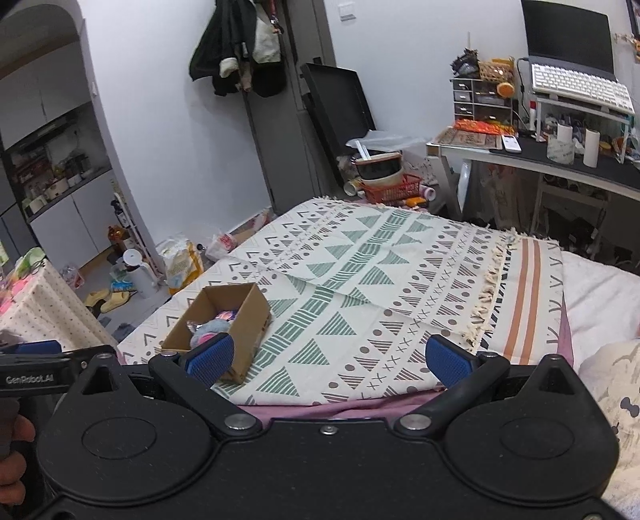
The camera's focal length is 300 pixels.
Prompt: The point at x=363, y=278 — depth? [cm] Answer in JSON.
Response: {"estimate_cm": 68.9}

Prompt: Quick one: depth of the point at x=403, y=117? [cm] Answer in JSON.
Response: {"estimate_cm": 120.0}

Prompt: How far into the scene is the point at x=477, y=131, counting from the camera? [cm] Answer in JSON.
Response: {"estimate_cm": 82.6}

